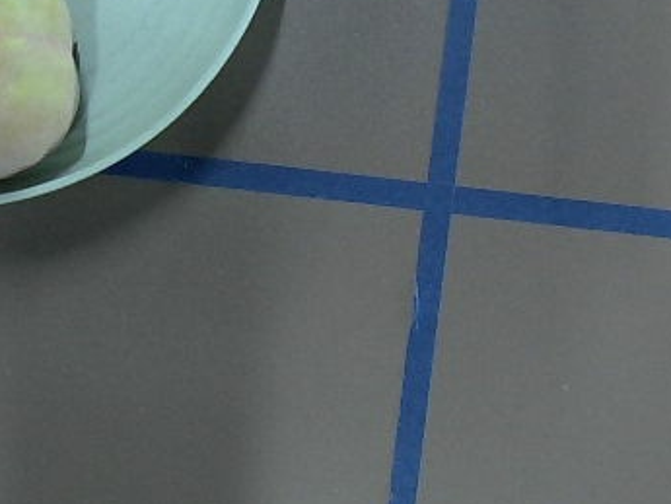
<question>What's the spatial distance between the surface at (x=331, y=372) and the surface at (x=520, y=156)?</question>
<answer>About 4.2 inches</answer>
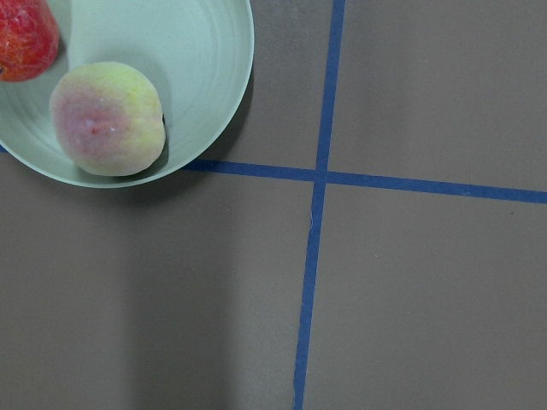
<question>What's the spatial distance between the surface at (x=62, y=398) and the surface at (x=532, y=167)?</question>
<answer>About 17.9 inches</answer>
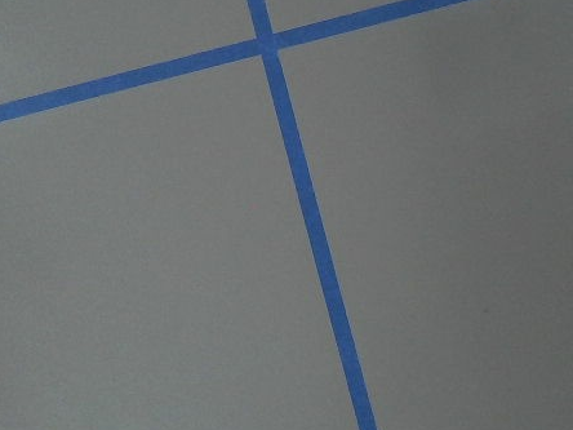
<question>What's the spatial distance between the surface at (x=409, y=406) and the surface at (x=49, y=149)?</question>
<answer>About 10.5 inches</answer>
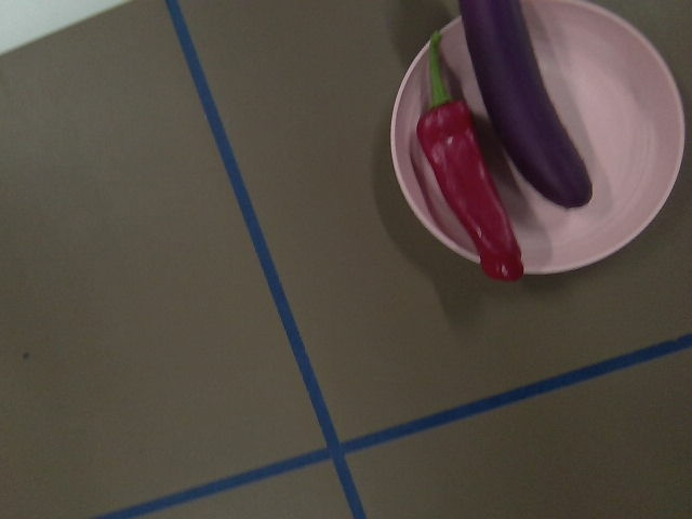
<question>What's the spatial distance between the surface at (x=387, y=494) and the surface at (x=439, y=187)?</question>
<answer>About 9.6 inches</answer>
